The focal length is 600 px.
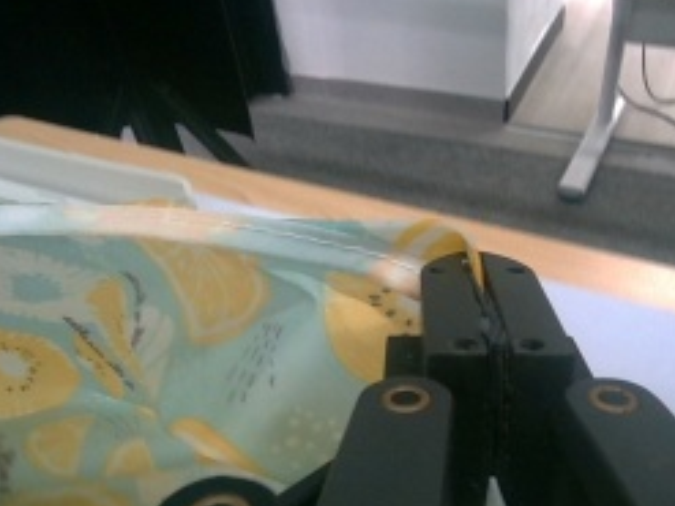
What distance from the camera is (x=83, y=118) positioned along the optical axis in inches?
60.74

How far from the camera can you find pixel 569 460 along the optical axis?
0.211ft

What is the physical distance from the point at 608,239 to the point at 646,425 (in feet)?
4.443

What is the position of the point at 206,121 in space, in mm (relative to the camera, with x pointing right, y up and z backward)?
(-331, 340, -1616)

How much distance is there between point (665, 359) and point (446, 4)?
1488 millimetres

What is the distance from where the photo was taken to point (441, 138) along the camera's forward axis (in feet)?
5.573

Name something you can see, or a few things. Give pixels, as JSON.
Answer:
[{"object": "cloth", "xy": [50, 354]}]

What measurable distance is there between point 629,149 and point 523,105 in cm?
37.6

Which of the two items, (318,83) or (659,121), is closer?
(659,121)

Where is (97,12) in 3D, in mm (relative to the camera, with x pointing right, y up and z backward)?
(-546, 556, -1477)

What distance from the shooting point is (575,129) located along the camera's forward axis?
163.8 centimetres

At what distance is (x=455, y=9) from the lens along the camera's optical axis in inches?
62.70

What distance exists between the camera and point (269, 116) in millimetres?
1918

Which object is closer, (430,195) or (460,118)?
(430,195)

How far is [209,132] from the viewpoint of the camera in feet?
5.306

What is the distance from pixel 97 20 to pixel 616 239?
4.276ft

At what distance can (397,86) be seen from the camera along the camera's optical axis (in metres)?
1.845

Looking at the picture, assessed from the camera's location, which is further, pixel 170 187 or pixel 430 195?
pixel 430 195
